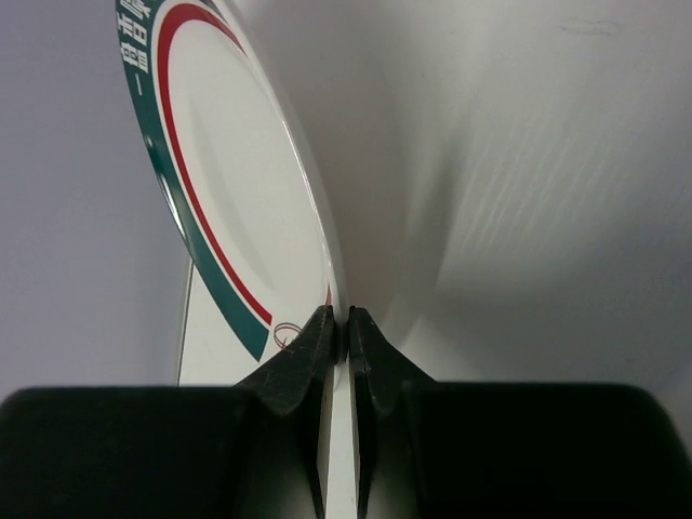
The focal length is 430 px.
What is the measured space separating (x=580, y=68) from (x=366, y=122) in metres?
0.08

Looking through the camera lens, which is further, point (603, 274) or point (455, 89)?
point (455, 89)

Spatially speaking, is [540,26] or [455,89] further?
[455,89]

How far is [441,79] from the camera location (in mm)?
141

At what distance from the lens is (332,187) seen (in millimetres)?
192

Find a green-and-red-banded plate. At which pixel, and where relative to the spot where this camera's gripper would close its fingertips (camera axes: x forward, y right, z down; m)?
(233,162), offset (0.053, -0.052, -0.066)

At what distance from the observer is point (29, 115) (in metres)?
0.27

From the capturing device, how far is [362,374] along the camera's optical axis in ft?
0.30

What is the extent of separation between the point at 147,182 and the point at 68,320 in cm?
13.6

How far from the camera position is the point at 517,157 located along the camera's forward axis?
0.12 metres

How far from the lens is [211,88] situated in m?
0.18

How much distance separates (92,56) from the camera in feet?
0.89

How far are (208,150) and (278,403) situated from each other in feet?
0.56

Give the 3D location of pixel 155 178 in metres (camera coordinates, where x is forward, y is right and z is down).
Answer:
(0.335, -0.148, -0.062)

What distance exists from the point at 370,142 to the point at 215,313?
21.1 centimetres

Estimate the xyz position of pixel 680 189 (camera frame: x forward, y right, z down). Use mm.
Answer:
(93, 75, -15)

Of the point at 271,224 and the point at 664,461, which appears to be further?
the point at 271,224

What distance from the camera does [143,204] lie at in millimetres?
341
